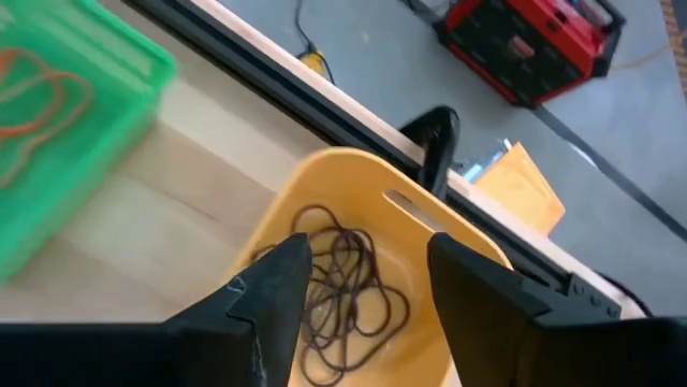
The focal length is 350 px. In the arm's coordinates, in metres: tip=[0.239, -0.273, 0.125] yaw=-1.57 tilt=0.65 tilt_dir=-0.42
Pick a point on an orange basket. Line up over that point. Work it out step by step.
Orange basket: at (345, 178)
Where the gripper would land: (297, 261)
Error right in the image ~ 0.016 m
Error up in the image ~ 0.044 m
Image right, in the arm's axes = (cos(yaw), sin(yaw)) = (cos(-1.57), sin(-1.57)) = (0.001, -1.000)
Image up, in the arm's axes = (-sin(yaw), cos(yaw)) = (1.000, 0.001)
Move = error right * image right + error up * image up = 0.016 * (0.001, -1.000) + 0.044 * (1.000, 0.001) = (0.044, -0.016) m
New position = tip + move = (0.239, -0.273) + (0.044, -0.016) = (0.283, -0.289) m
Distance to move = sqrt(0.044**2 + (-0.016)**2) = 0.047 m
Already lined up (within 0.02 m)? 0.047 >= 0.02, so no
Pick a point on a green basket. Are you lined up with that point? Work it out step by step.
Green basket: at (68, 30)
Where the gripper would land: (297, 261)
Error right in the image ~ -0.139 m
Error up in the image ~ 0.123 m
Image right, in the arm's axes = (cos(yaw), sin(yaw)) = (cos(-1.57), sin(-1.57)) = (0.001, -1.000)
Image up, in the arm's axes = (-sin(yaw), cos(yaw)) = (1.000, 0.001)
Move = error right * image right + error up * image up = -0.139 * (0.001, -1.000) + 0.123 * (1.000, 0.001) = (0.123, 0.139) m
New position = tip + move = (0.239, -0.273) + (0.123, 0.139) = (0.362, -0.134) m
Distance to move = sqrt(0.123**2 + 0.139**2) = 0.186 m
Lined up (within 0.02 m)? 0.186 >= 0.02, so no
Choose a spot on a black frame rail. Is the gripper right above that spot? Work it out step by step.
Black frame rail: at (206, 36)
Where the gripper would land: (297, 261)
Error right in the image ~ -0.068 m
Error up in the image ~ 0.141 m
Image right, in the arm's axes = (cos(yaw), sin(yaw)) = (cos(-1.57), sin(-1.57)) = (0.001, -1.000)
Image up, in the arm's axes = (-sin(yaw), cos(yaw)) = (1.000, 0.001)
Move = error right * image right + error up * image up = -0.068 * (0.001, -1.000) + 0.141 * (1.000, 0.001) = (0.141, 0.068) m
New position = tip + move = (0.239, -0.273) + (0.141, 0.068) = (0.380, -0.205) m
Distance to move = sqrt(0.141**2 + 0.068**2) = 0.157 m
Lined up (within 0.02 m)? 0.157 >= 0.02, so no
